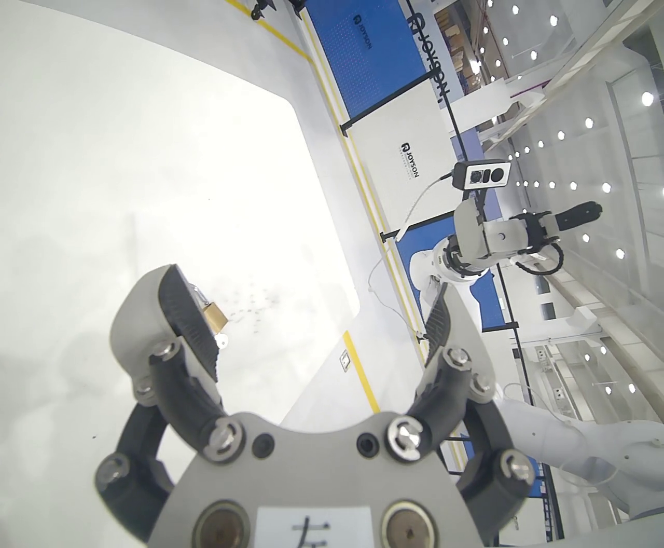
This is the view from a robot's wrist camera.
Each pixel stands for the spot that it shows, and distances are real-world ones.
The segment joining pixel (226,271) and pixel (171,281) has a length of 0.28 m.
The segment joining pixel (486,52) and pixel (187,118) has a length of 6.87 m.
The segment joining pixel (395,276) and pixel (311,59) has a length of 2.54 m.
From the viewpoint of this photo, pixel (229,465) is 0.05 m away.
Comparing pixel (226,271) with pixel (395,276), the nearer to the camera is pixel (226,271).
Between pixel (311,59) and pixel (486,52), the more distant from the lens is pixel (486,52).
